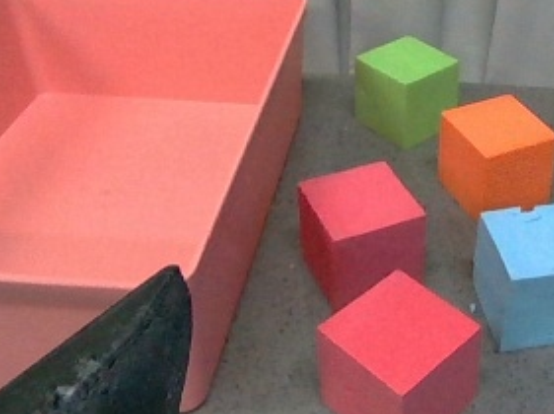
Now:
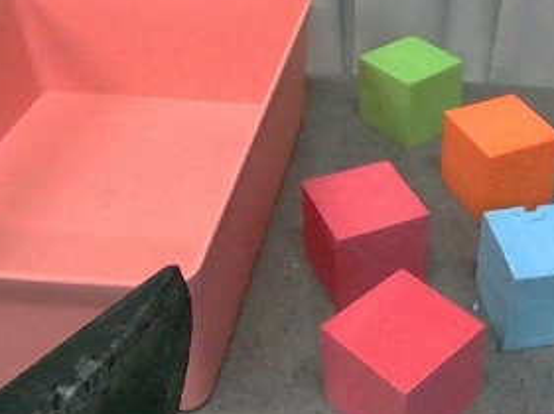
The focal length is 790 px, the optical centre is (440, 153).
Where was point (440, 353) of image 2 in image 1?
[437, 354]
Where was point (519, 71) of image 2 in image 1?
[516, 71]
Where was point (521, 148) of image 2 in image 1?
[518, 149]
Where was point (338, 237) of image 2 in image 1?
[334, 238]
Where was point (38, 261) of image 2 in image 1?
[34, 263]
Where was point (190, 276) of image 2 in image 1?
[188, 277]
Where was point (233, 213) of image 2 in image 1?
[229, 215]
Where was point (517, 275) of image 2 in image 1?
[514, 275]
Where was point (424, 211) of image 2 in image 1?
[421, 212]
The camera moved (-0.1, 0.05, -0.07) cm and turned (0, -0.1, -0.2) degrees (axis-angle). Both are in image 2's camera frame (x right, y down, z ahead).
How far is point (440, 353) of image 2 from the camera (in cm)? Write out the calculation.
In image 1: (437, 354)
Lens distortion: small
Corrected for the turn = (437, 354) rotated by (0, 0.1, 0.2) degrees = (438, 354)
Shift in x = 438 - 440 = -2 px, too small to triangulate
Depth ≈ 38.1 cm
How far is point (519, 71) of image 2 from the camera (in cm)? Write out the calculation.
In image 1: (516, 71)
Lens distortion: small
Corrected for the turn = (516, 71) rotated by (0, 0.1, 0.2) degrees = (518, 71)
Shift in x = 518 - 519 = -1 px, too small to triangulate
Depth ≈ 71.9 cm
